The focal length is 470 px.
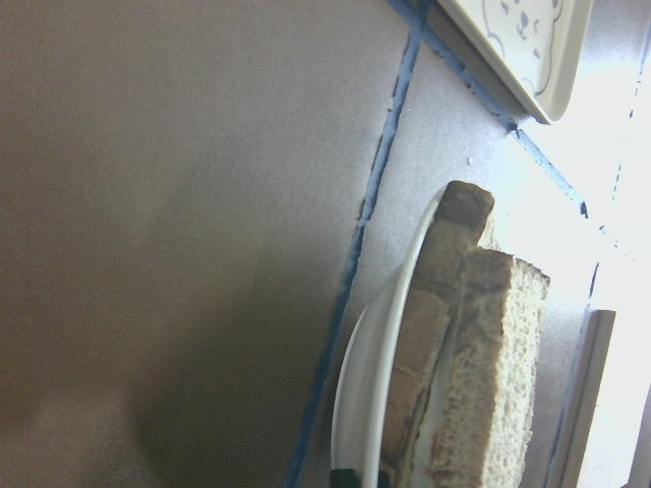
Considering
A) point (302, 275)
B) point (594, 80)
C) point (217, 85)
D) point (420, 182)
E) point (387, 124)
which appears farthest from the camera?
point (594, 80)

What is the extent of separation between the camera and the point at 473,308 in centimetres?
15.0

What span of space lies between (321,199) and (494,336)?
9.2 cm

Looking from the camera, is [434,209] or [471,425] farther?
[434,209]

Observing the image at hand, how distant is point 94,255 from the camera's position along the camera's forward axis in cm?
14.0

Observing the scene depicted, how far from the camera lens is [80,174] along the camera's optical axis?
13.5 centimetres

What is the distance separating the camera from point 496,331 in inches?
5.70

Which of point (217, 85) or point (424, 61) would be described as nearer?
point (217, 85)

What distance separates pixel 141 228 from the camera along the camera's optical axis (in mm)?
150

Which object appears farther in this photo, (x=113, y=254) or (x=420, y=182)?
(x=420, y=182)

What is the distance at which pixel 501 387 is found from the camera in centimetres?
14.2

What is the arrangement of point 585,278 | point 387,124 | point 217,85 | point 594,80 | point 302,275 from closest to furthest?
point 217,85
point 302,275
point 387,124
point 594,80
point 585,278

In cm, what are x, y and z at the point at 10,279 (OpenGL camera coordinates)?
(-8.4, -0.9, -12.6)

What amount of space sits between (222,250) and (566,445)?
509 millimetres

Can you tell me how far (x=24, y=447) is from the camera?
5.26 inches

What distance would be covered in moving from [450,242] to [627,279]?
22.49 inches

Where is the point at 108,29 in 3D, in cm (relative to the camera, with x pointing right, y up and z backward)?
(-6.2, 6.2, -13.4)

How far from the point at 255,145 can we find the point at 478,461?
0.417ft

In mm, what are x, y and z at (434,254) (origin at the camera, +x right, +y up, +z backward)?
(37, -3, -161)

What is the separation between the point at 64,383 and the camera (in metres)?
0.14

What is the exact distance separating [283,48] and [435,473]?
0.15m

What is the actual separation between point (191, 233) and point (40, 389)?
64 millimetres

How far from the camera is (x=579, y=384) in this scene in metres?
0.53
